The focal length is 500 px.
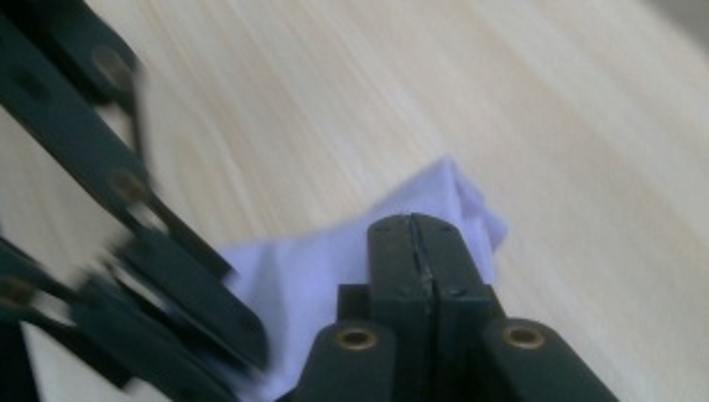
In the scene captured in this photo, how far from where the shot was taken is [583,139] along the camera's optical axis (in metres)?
0.168

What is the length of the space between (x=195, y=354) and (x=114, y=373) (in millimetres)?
15

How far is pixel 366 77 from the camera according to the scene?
0.188 meters

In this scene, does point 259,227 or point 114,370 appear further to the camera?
point 259,227

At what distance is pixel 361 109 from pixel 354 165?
0.023 meters

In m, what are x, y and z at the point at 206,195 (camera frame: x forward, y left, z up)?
(0.170, 0.050, 0.002)

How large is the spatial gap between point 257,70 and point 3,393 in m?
0.198

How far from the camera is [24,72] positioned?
8.4 centimetres

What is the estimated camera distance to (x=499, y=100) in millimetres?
178

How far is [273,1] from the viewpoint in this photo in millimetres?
210

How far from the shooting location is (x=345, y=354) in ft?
0.213

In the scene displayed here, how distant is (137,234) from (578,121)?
14.5 centimetres

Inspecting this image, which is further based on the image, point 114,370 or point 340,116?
point 340,116

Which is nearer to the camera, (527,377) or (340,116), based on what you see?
(527,377)

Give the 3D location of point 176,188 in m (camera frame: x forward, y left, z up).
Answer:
(0.172, 0.061, 0.004)

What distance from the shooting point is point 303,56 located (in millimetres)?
195

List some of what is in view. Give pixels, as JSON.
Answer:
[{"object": "cloth", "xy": [319, 266]}]

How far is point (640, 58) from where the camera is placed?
0.182m
